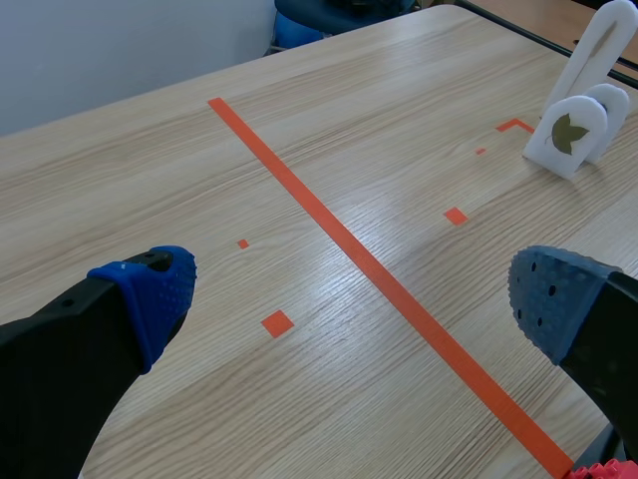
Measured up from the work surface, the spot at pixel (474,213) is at 0.000 metres.
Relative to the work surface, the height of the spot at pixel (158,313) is 0.215 metres.
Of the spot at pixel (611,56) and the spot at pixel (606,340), the spot at pixel (611,56) is lower.
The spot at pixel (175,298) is 0.212 metres above the work surface.
